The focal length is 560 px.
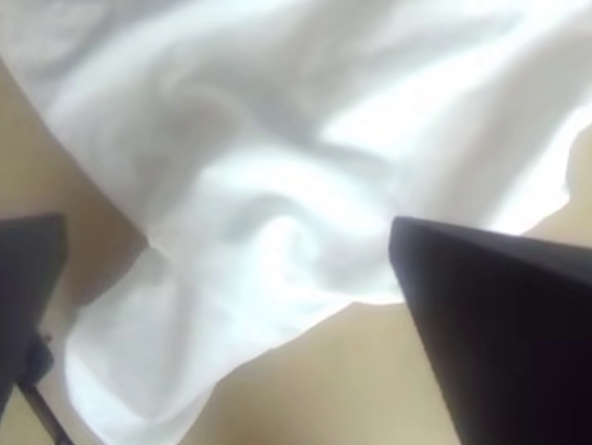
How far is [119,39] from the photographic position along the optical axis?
421 mm

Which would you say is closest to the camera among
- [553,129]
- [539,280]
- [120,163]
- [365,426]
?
[539,280]

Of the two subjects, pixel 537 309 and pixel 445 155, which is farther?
pixel 445 155

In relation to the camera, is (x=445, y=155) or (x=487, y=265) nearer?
(x=487, y=265)

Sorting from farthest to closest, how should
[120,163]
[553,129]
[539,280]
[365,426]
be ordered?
[120,163] → [365,426] → [553,129] → [539,280]

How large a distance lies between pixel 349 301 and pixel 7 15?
16.01 inches

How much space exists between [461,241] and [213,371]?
0.868 feet

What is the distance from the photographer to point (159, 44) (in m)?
0.410

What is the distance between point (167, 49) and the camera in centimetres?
40.8

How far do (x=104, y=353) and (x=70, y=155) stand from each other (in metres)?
0.185

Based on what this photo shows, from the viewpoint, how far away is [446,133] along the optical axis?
12.88 inches

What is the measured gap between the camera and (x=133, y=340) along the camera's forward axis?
12.99 inches

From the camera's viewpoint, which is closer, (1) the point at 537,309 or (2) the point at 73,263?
(1) the point at 537,309

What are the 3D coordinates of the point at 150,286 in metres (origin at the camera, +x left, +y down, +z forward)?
(0.088, 0.042, 0.336)

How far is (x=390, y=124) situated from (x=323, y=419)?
0.196 m

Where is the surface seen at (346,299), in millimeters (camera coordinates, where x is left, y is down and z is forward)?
(-32, 49, 347)

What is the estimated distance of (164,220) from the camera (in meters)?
0.340

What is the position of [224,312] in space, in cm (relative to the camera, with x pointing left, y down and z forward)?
(4.1, 5.4, 32.5)

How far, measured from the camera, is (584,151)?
31.2 centimetres

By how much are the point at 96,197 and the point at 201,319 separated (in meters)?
0.160

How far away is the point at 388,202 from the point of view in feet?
1.121

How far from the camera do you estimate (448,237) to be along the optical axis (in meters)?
0.093

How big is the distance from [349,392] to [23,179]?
324mm
